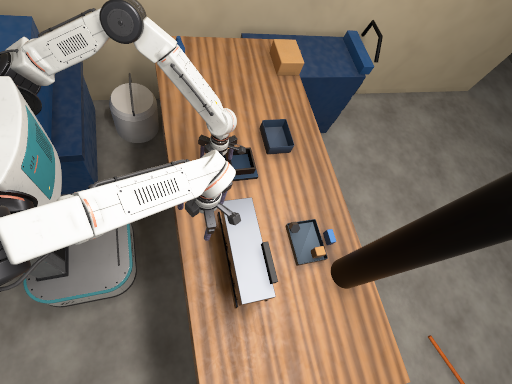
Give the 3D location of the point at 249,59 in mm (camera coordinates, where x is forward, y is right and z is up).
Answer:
(1643, -34, 702)

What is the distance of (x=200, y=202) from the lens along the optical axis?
0.719 m

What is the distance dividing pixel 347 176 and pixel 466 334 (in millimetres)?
1390

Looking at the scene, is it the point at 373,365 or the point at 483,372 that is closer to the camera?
the point at 373,365

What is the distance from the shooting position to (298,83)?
1649 mm

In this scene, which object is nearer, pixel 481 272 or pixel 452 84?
pixel 481 272

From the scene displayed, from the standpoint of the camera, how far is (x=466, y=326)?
2.204 metres

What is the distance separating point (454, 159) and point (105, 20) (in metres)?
3.073

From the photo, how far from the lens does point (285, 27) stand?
2.100m

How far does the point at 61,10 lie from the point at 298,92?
135.4 cm

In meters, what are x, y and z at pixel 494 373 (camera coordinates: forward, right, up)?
(2.103, 1.618, -1.231)

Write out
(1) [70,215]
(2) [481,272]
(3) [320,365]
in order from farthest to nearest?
1. (2) [481,272]
2. (3) [320,365]
3. (1) [70,215]

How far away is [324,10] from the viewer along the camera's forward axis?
2.047 m

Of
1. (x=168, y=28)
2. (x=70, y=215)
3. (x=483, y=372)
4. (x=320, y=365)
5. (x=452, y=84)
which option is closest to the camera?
(x=70, y=215)

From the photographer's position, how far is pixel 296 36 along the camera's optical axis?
2.121 meters

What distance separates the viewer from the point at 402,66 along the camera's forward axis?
2.756m

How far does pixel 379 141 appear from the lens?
2.777 m

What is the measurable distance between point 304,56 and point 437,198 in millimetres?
1663

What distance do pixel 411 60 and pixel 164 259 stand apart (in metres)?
2.606

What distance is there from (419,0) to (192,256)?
2306 millimetres

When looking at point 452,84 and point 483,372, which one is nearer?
point 483,372

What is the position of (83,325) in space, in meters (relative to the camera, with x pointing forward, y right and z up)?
(1.697, -0.944, -0.731)

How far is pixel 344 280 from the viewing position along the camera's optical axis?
1160 mm
